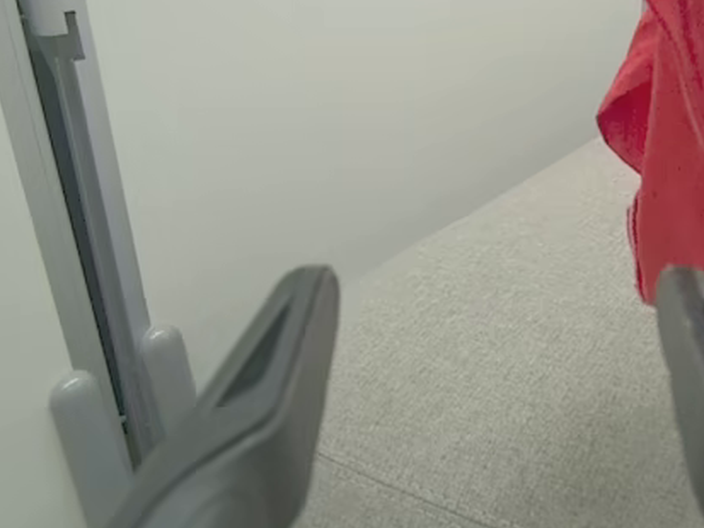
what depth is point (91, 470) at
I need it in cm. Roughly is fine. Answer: 72 cm
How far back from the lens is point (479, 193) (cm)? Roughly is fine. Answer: 108 cm
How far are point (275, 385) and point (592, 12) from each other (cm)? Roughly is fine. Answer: 126 cm
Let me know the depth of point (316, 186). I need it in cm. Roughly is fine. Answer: 85 cm
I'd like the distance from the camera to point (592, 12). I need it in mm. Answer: 1225 mm
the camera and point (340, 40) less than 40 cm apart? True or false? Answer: false
